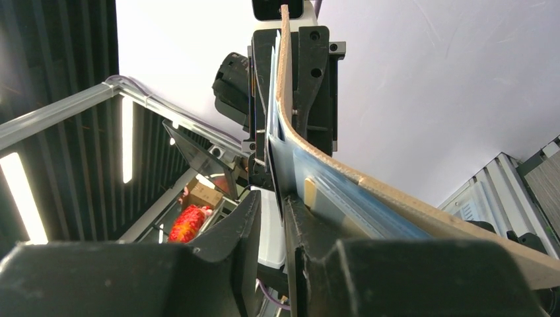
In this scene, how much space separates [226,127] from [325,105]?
1.912ft

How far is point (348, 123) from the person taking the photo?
0.655 metres

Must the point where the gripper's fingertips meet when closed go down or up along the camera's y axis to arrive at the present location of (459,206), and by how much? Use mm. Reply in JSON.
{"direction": "down", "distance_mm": 79}

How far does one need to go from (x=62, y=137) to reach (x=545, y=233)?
2.802 m

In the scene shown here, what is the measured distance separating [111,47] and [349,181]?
2695 millimetres

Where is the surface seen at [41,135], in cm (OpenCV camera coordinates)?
(-172.0, -19.8, 207.1)

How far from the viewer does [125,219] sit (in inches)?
151.57

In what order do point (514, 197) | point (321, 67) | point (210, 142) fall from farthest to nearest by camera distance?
point (210, 142) → point (514, 197) → point (321, 67)

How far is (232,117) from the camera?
34.4 cm

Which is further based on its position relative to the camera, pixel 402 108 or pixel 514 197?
pixel 402 108

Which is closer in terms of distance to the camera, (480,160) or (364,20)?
(364,20)

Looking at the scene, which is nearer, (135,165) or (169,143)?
(135,165)

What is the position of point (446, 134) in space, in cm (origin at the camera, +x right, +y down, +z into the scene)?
(35.7, -5.8, 59.8)

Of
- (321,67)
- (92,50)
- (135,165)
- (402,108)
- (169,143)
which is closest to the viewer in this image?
(321,67)

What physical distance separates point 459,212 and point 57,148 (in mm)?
2707

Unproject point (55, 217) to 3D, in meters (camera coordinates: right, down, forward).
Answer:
(-2.036, 0.511, 2.598)

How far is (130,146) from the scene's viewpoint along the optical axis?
3.055 m

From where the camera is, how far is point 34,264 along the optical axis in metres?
0.033

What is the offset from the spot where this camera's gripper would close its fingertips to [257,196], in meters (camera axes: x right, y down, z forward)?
(-0.006, -0.002, -0.017)

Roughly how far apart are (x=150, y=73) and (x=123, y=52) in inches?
3.38

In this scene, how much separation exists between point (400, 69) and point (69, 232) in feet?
11.339

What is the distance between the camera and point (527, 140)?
552mm

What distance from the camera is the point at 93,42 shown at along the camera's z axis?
2.074 m

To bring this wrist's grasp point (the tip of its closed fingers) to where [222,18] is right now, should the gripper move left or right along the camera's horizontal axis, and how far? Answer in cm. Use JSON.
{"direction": "left", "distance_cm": 11.0}

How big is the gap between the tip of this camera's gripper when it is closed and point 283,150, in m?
0.026

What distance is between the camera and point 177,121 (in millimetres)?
785

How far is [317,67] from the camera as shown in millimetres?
196
